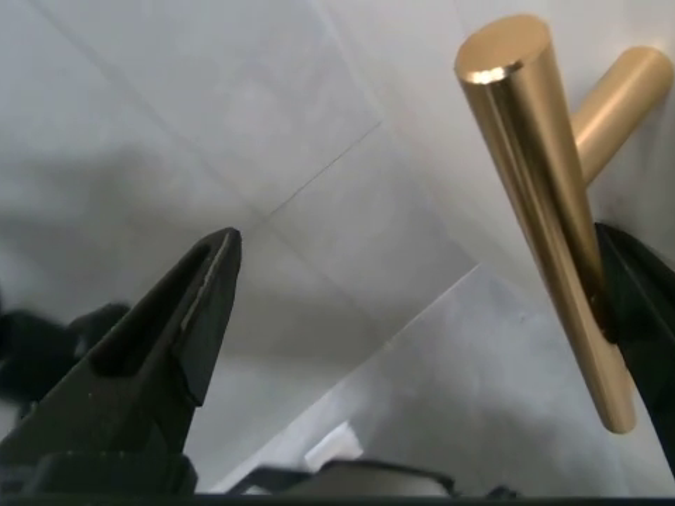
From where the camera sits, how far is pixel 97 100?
54.1 cm

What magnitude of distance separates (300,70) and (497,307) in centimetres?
50.8

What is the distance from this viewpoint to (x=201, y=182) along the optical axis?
0.627m

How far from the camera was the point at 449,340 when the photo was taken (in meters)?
0.822

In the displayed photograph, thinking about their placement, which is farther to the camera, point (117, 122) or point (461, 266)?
point (461, 266)

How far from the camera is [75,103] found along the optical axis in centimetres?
53.7

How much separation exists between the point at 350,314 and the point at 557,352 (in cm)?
35.5

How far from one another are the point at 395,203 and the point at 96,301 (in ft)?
1.512

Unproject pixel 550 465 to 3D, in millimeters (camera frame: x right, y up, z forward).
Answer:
(304, -304, 626)

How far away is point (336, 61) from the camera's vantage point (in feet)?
1.899

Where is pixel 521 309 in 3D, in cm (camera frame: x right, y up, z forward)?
(31.5, -9.7, 75.9)

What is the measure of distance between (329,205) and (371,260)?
0.450ft

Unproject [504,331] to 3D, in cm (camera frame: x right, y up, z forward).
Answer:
(28.5, -13.3, 76.0)

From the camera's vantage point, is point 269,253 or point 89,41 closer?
point 89,41

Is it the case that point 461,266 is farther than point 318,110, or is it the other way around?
point 461,266

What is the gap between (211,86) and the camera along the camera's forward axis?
0.561 meters

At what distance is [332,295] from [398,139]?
0.960 feet

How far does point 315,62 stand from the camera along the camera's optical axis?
573 millimetres

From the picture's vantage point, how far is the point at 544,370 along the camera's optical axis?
2.259 ft

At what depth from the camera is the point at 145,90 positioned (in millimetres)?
548

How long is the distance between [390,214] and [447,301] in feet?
0.762
